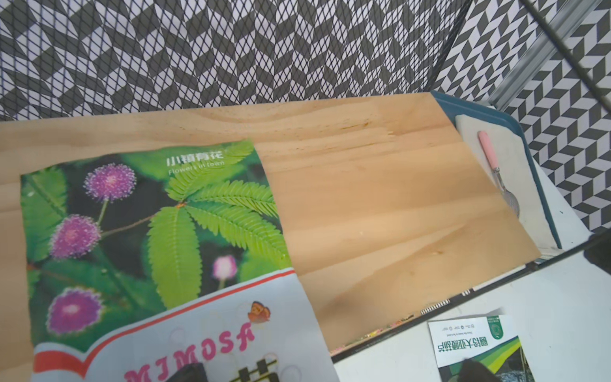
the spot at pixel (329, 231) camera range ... 147 mm
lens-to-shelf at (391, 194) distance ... 169 mm
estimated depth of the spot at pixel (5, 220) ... 114 mm
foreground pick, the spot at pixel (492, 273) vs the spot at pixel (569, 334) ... The spot at pixel (492, 273)
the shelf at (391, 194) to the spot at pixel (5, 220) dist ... 188 mm
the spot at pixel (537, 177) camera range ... 477 mm
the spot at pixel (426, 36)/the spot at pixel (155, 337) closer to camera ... The spot at pixel (155, 337)
